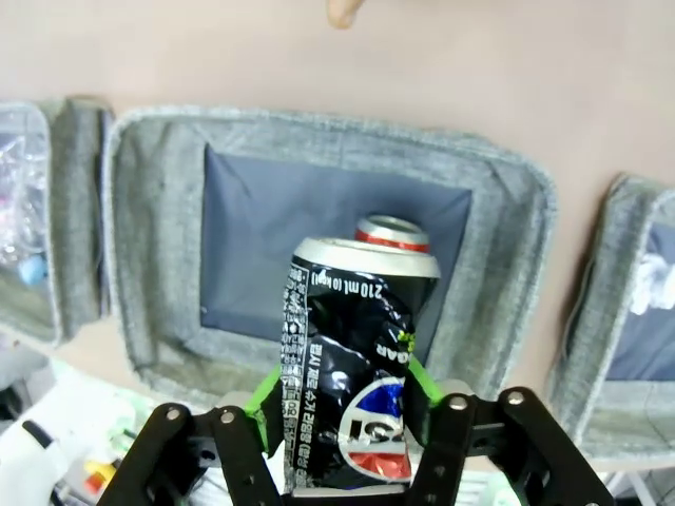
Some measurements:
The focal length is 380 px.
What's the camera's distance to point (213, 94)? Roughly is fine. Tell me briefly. Approximately 28 cm.
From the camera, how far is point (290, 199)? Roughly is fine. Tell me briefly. I'd say 29 cm.
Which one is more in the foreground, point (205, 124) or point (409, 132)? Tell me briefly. Point (409, 132) is closer.
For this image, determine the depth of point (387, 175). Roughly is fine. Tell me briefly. 27 cm, roughly.
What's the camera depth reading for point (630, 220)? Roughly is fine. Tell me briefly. Depth: 21 cm.
